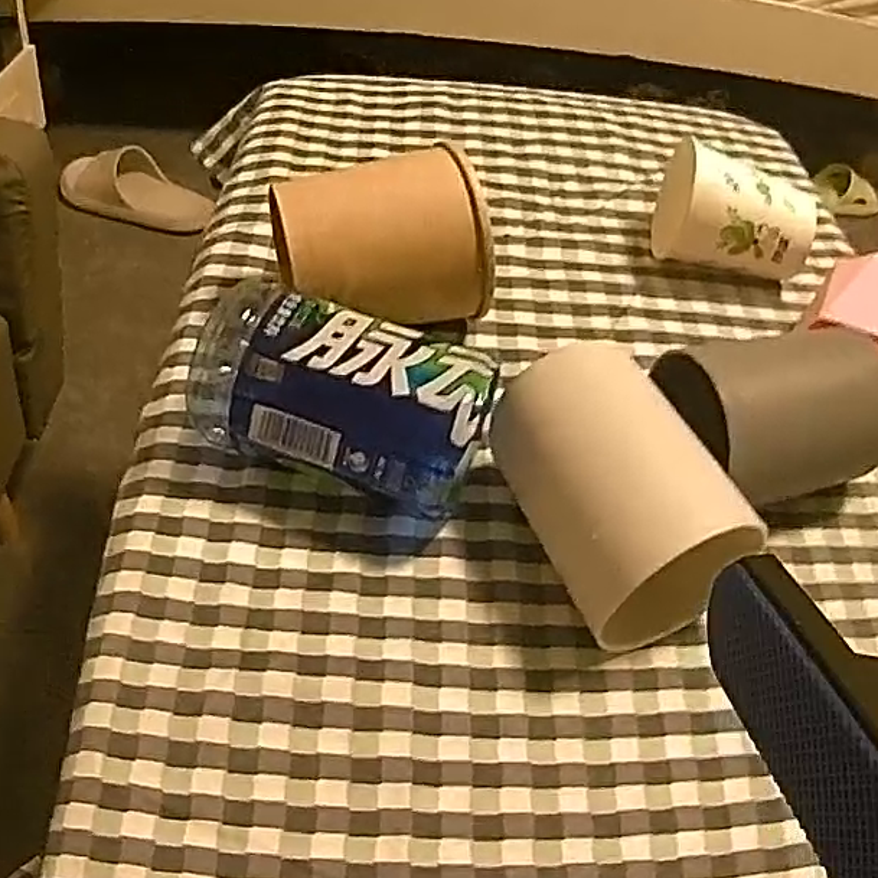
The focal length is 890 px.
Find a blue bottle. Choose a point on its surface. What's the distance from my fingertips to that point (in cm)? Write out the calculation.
Where the fingertips would meet: pixel (340, 539), depth ≈ 13.1 cm
Blue bottle: pixel (342, 397), depth ≈ 31.6 cm
Forward = object depth − fingertip depth = 31.6 − 13.1 = 18.5 cm
Right of the fingertips ≈ 0.1 cm
Down from the fingertips ≈ -0.3 cm
Straight-line distance = √(forward² + right² + down²) = √(18.5² + 0.1² + (-0.3)²) = 18.5 cm
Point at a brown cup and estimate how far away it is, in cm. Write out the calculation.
Location: (385, 231)
Opposite edges: (277, 257), (489, 230)
Apparent size = √((489 − 277)² + (257 − 230)²) = 214 px
Physical size ≈ 9.2 cm
Distance from the camera = focal length × physical size ÷ apparent size = 890 × 9.2 ÷ 214 = 38.3 cm
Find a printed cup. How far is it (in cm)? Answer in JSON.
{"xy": [738, 209], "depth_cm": 43.7}
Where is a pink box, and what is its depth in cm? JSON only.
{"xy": [861, 303], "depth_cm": 36.5}
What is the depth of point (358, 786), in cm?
25.9
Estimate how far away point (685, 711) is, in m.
0.279
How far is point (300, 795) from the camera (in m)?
0.257
